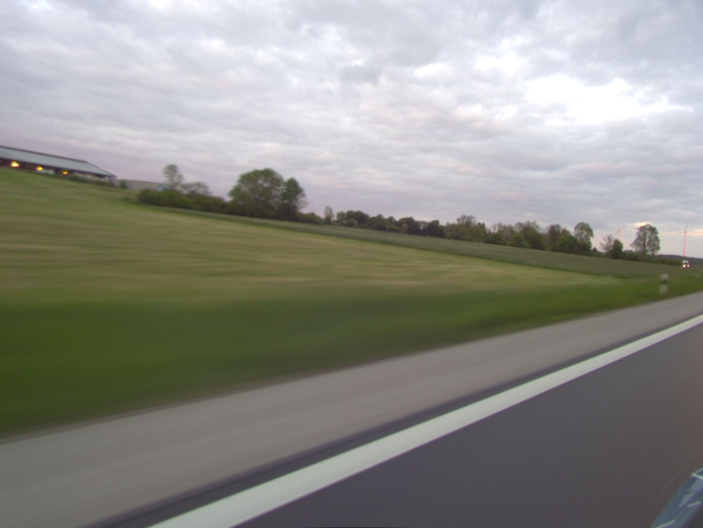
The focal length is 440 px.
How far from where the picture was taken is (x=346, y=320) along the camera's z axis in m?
7.78

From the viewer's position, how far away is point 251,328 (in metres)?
7.39

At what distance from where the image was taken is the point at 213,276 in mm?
14870

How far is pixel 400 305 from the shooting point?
970 centimetres

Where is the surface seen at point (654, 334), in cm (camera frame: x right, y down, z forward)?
(623, 140, 893)

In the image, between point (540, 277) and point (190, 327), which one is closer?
point (190, 327)

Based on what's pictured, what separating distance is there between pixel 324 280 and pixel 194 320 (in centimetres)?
951

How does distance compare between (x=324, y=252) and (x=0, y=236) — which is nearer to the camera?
(x=0, y=236)

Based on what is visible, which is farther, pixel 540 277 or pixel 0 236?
pixel 540 277

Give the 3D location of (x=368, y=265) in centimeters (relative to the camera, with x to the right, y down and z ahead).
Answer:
(103, 12, 2570)

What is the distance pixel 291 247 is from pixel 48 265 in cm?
2104

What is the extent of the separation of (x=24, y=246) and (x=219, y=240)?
1630 centimetres

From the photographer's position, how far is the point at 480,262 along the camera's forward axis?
37.8 m

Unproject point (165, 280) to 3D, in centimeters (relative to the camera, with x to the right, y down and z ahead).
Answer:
(-546, 47, 1290)

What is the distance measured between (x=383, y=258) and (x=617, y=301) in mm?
17551

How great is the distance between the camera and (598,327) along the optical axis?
9846 millimetres

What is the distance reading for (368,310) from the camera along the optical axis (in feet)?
29.5

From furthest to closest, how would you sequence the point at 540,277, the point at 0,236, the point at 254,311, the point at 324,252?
the point at 324,252 → the point at 540,277 → the point at 0,236 → the point at 254,311

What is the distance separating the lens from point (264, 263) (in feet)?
67.0

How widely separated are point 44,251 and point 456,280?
18257 millimetres

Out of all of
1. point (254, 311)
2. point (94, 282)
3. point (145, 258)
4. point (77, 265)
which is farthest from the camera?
point (145, 258)

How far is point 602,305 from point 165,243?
70.1 ft

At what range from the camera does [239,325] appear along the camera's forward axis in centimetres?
784
